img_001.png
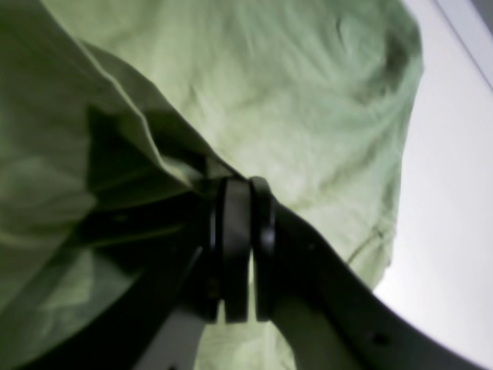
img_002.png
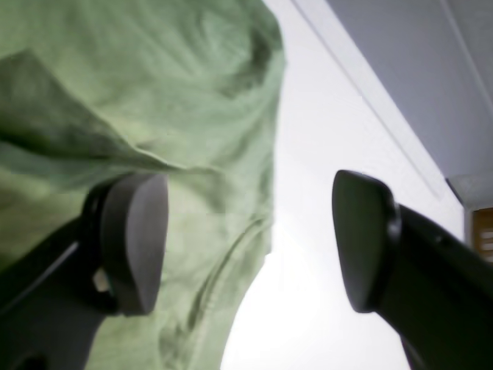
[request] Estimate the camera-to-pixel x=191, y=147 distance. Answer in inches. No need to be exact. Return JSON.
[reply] {"result_in": 8}
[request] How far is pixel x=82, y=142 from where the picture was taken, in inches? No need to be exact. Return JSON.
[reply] {"result_in": 6}
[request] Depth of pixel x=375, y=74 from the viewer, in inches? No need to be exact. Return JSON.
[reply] {"result_in": 18}
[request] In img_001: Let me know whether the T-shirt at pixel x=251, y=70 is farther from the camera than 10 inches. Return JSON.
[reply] {"result": false}
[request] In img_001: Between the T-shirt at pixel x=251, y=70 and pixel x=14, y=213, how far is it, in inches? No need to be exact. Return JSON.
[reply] {"result_in": 5}
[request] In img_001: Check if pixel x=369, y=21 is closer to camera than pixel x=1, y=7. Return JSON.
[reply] {"result": false}
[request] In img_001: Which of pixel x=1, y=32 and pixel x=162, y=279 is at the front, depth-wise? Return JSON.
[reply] {"result": "pixel x=162, y=279"}
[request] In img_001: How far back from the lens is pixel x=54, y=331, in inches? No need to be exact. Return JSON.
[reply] {"result_in": 5}
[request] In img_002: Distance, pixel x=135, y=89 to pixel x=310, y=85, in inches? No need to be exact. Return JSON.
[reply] {"result_in": 7}
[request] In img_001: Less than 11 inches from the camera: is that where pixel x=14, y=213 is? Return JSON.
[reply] {"result": true}
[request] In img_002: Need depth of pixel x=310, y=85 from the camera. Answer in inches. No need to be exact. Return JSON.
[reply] {"result_in": 13}
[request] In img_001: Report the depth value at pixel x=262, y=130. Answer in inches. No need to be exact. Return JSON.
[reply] {"result_in": 7}
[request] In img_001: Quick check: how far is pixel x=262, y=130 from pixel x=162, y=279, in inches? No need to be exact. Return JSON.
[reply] {"result_in": 5}
